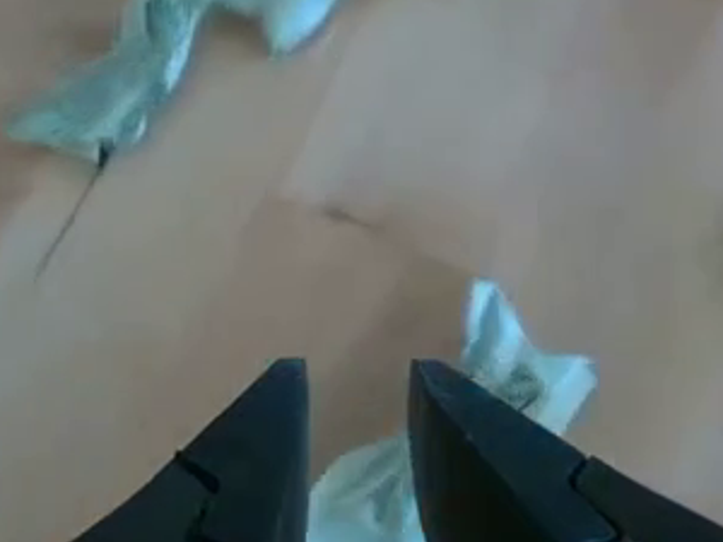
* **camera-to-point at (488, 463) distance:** 79 mm
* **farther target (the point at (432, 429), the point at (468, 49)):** the point at (468, 49)
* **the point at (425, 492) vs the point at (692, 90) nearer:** the point at (425, 492)
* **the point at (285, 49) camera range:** 162 mm
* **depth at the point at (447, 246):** 153 mm
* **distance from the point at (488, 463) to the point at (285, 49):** 110 mm
